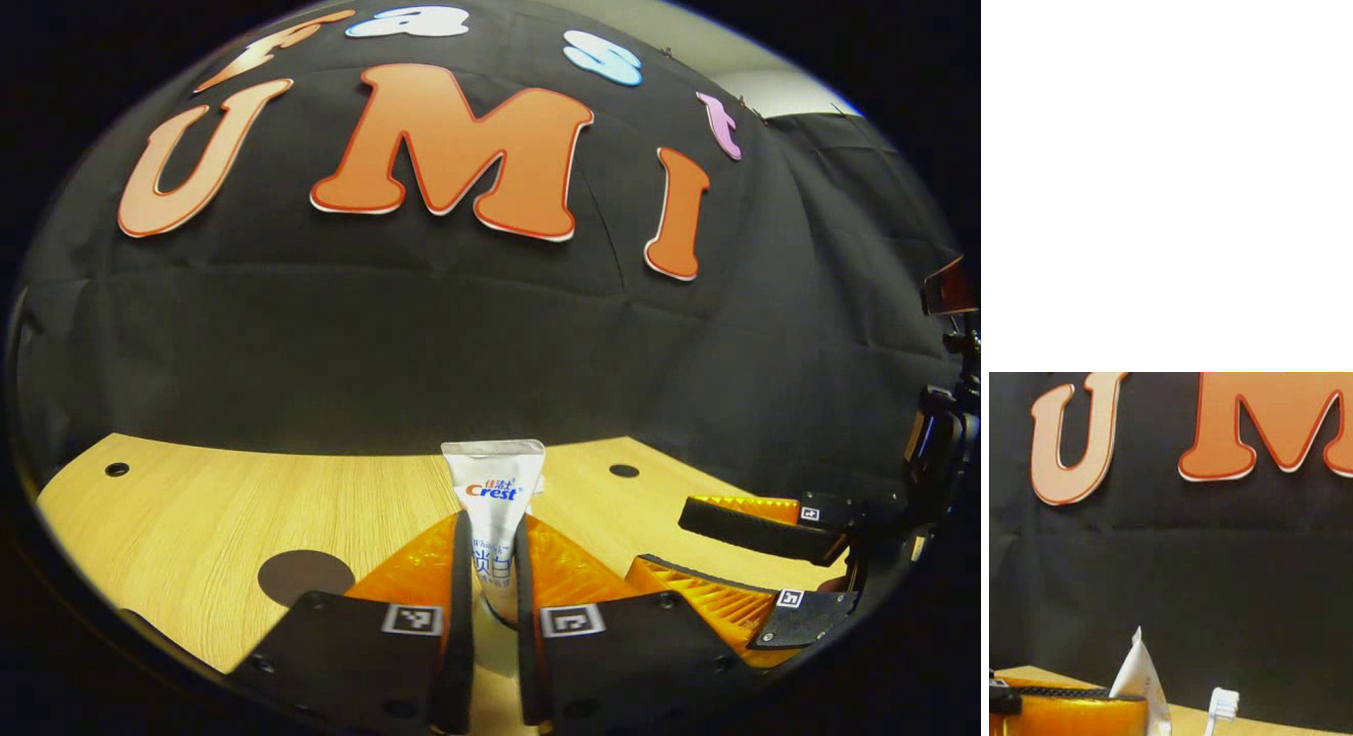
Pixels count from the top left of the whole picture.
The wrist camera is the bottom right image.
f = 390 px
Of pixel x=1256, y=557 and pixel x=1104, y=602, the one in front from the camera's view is pixel x=1256, y=557.
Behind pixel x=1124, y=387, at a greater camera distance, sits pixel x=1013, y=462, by 18.1 cm.
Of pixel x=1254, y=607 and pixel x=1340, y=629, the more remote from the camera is pixel x=1254, y=607.
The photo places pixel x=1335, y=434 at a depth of 41.7 cm.
